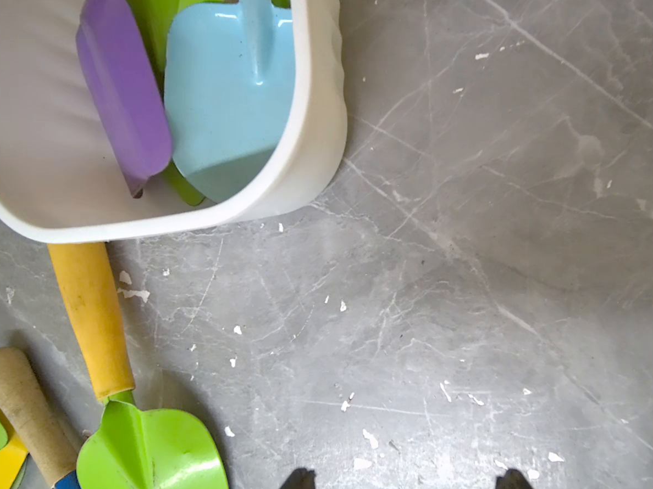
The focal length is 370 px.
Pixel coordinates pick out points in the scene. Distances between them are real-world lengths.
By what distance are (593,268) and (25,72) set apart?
27.8cm

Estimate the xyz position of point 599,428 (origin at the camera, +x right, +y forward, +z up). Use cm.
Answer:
(12.4, 14.3, -7.8)

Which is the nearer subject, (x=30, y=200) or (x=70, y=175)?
(x=30, y=200)

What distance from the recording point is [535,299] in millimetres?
157

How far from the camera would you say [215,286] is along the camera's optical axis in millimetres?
228

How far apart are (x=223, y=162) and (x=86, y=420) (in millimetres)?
193

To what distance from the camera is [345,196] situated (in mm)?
196

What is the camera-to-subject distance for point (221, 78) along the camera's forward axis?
0.195 metres

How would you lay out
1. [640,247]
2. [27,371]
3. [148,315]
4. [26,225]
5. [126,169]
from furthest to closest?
[27,371] > [148,315] > [126,169] > [26,225] > [640,247]

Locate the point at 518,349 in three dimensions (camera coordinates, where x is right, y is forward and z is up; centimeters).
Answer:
(9.1, 15.9, -4.6)

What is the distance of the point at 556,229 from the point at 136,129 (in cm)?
20.0

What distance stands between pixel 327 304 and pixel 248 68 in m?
0.113

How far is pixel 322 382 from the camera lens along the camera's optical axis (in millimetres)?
199

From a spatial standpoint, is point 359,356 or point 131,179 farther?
point 131,179

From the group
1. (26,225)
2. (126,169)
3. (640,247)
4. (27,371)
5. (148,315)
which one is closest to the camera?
(640,247)

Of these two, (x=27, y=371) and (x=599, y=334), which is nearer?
(x=599, y=334)

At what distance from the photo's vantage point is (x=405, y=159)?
18.4 cm

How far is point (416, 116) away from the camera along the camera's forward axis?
7.19 inches

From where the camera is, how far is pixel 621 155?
145 mm

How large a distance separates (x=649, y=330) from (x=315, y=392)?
165 mm

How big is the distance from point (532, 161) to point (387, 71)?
0.082m

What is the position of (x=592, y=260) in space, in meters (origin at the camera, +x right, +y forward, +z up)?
(0.120, 0.148, -0.006)

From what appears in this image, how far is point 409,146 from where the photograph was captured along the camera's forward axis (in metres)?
0.184
